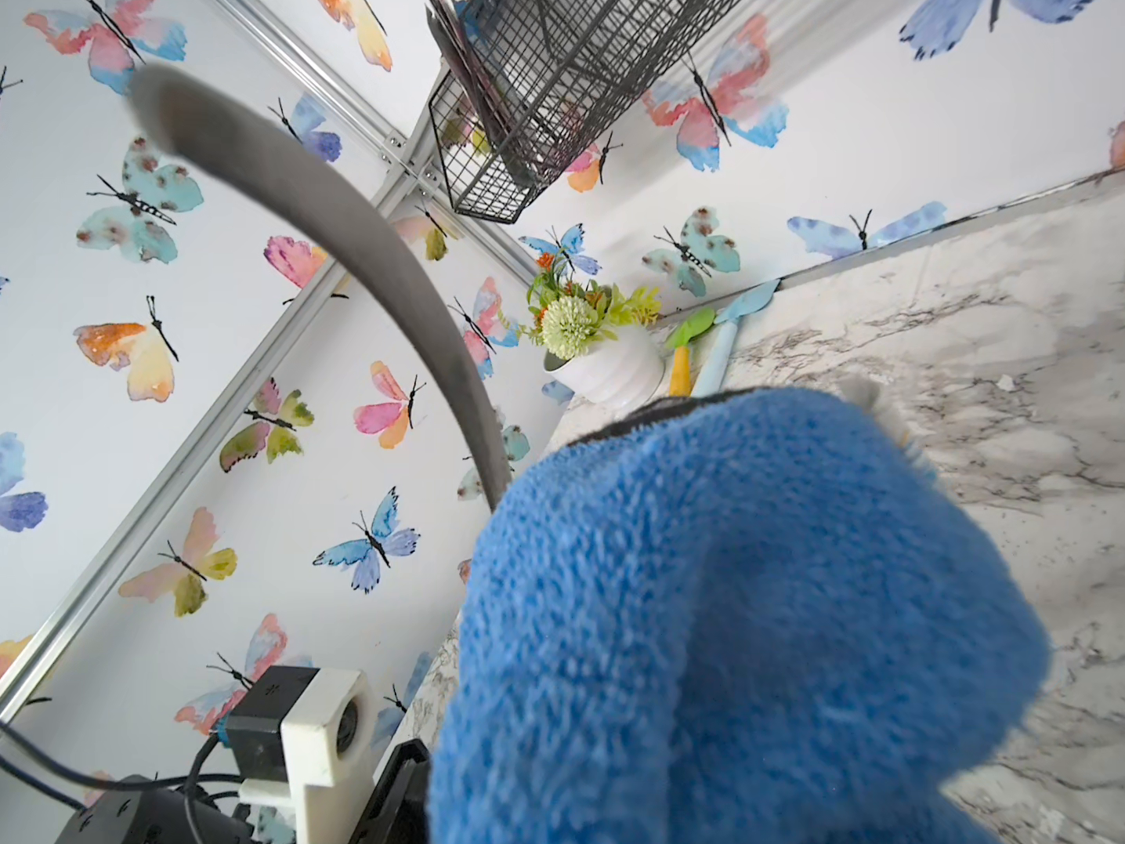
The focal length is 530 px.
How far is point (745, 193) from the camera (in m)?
0.556
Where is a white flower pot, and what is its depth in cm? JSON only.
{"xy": [614, 374], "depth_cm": 62.7}
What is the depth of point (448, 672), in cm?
68.0
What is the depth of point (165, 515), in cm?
64.8
